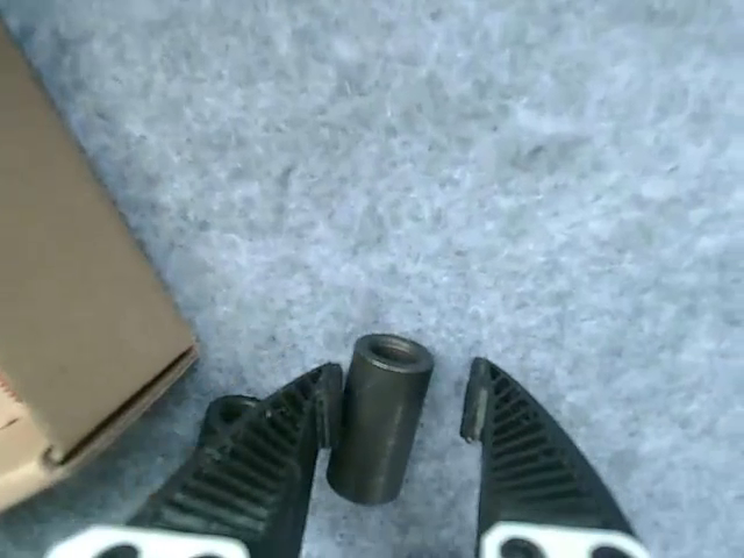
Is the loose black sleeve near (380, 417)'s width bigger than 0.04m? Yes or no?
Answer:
No
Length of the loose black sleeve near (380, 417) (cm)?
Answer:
3.7cm
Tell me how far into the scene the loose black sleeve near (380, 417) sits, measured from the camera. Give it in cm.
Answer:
10.8cm
